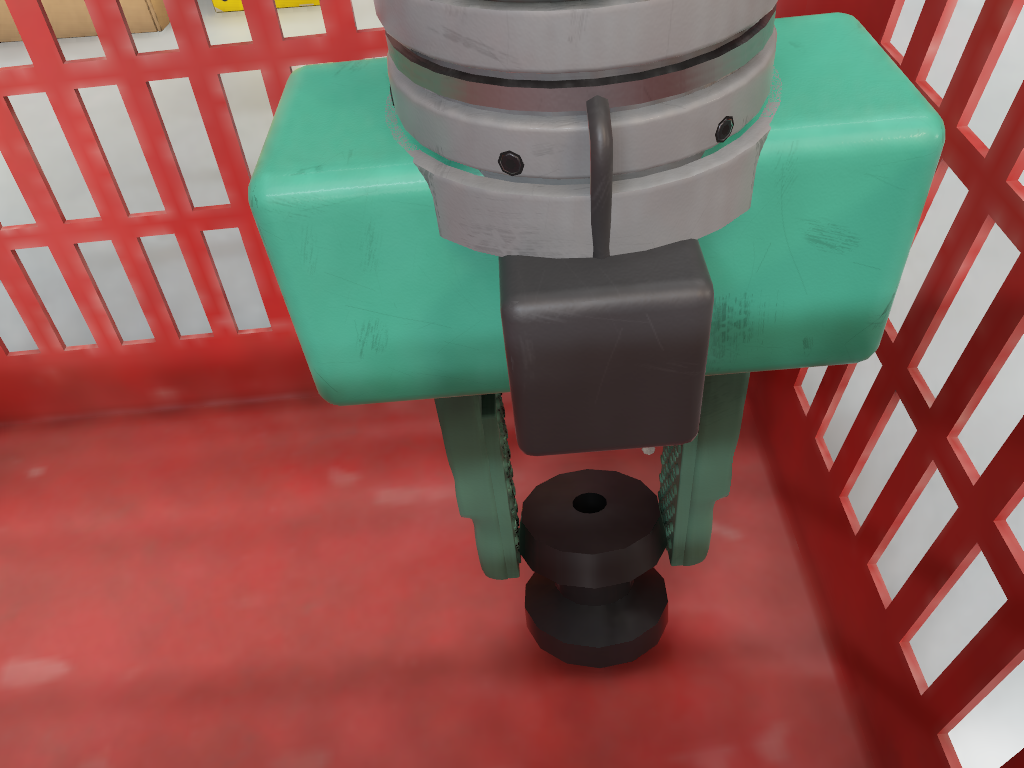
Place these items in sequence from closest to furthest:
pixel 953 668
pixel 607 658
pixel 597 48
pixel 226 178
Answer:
1. pixel 597 48
2. pixel 953 668
3. pixel 607 658
4. pixel 226 178

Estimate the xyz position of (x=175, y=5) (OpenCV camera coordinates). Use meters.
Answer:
(-0.105, -0.118, 0.252)

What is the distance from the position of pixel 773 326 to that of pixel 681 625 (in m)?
0.142

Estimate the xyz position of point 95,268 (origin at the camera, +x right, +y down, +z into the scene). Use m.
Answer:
(-0.227, -0.063, 0.440)

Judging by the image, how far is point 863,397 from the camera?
12.88 inches

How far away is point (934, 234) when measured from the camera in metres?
0.398

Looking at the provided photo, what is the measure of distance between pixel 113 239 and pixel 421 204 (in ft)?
0.720

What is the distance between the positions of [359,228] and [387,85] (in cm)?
3.3

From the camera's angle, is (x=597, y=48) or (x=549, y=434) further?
(x=549, y=434)

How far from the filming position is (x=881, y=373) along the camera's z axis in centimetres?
22.2

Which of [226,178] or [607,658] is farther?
[226,178]

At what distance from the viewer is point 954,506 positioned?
0.287 metres

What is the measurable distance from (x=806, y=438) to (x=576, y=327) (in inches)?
7.01

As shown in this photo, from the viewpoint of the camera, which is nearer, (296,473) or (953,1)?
(953,1)

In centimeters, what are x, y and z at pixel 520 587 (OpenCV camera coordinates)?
(0.3, 6.9, 27.5)

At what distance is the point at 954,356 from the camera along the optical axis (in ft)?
1.111

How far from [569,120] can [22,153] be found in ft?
0.811

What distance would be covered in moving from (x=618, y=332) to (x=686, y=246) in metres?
0.017

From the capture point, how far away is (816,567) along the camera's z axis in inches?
10.41

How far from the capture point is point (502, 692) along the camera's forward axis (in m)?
0.250

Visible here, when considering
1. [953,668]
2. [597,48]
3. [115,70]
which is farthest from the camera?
[115,70]

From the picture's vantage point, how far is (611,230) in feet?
0.394

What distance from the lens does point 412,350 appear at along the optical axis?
0.151 meters
